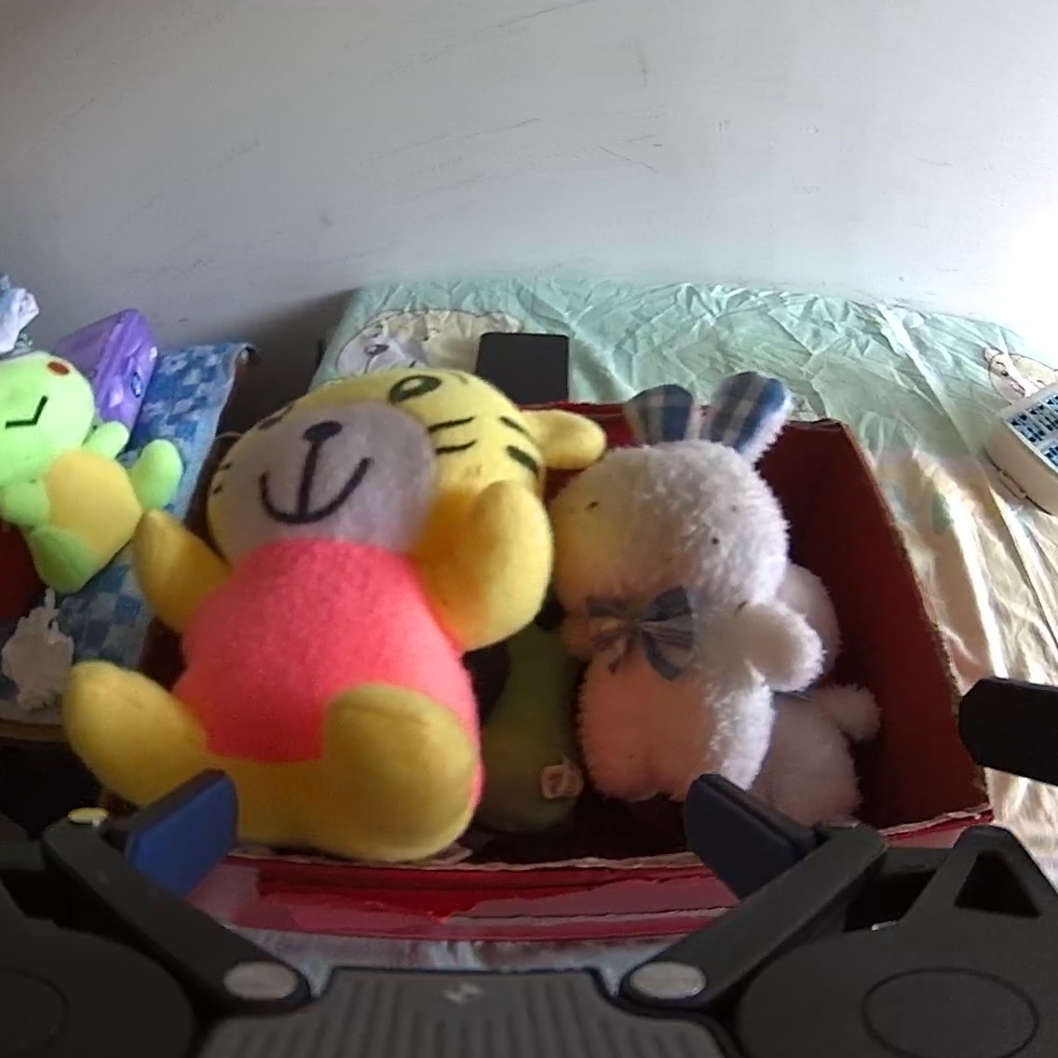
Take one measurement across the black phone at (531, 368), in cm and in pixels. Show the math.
True size ≈ 7.2 cm
Edges: (474, 368), (569, 368)
Size in pixels = 569 − 474 = 95 px
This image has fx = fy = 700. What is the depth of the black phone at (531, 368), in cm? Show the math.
Depth = focal length × true size / size in pixels = 700 × 7.2 / 95 = 53.1 cm
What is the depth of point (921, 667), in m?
0.214
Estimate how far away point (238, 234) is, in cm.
58.1
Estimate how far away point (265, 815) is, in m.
0.175
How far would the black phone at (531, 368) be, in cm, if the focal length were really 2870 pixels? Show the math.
Depth = focal length × true size / size in pixels = 2870 × 7.2 / 95 = 217.5 cm
